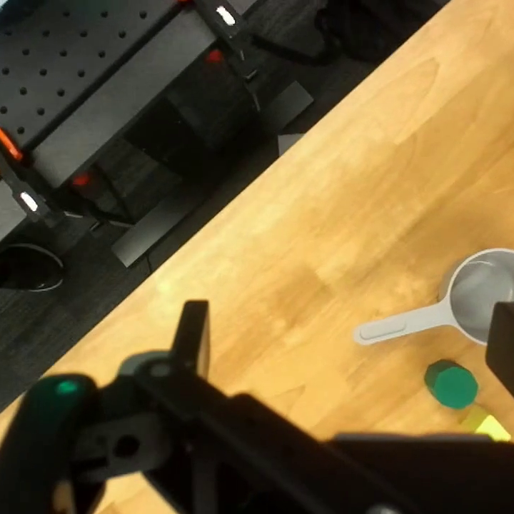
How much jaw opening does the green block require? Best guess: 4.8 cm.
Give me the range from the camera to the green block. 47.1 cm.
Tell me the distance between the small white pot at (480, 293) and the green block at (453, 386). Best guess: 9.8 cm.
